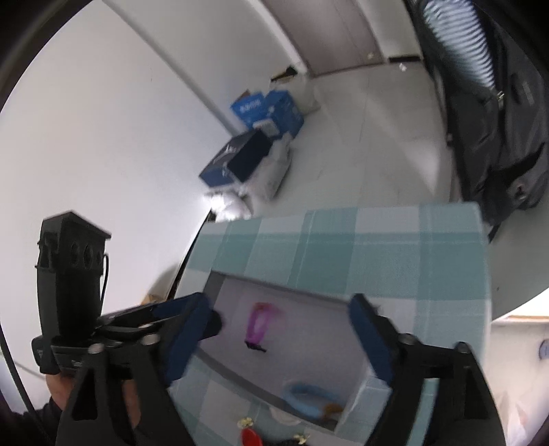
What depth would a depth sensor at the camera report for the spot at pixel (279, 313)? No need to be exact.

I'd estimate 0.22m.

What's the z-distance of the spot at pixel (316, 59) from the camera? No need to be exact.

Approximately 1.60m.

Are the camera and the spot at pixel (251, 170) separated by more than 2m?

no

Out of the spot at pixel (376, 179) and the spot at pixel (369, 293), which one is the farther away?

That would be the spot at pixel (376, 179).

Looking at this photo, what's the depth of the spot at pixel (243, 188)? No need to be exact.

Looks like 1.00m.

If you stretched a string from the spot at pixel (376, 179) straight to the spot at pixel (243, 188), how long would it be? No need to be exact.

I'd say 0.61m.

